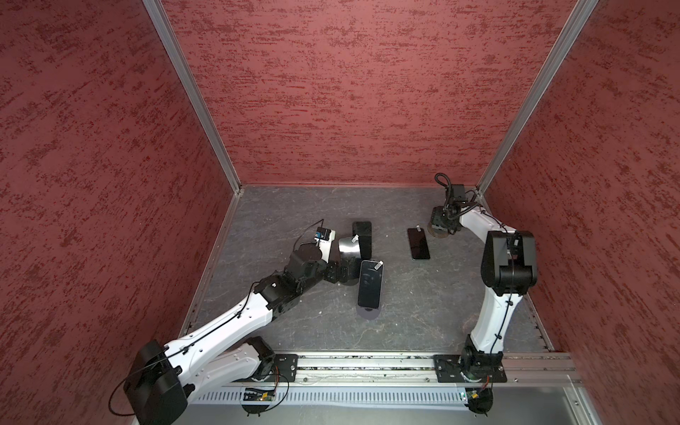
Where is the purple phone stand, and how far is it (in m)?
(369, 313), 0.860 m
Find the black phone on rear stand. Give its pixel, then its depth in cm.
(364, 229), 93.8 cm
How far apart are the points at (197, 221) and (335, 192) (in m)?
0.58
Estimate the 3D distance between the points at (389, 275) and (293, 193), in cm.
58.1
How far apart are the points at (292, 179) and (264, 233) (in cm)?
30.8
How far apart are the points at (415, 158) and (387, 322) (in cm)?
68.8
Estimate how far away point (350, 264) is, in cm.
74.1
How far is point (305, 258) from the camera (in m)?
0.57
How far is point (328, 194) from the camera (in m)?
1.20
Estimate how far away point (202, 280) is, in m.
0.99
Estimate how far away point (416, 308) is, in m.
0.88
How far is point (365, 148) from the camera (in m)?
1.09
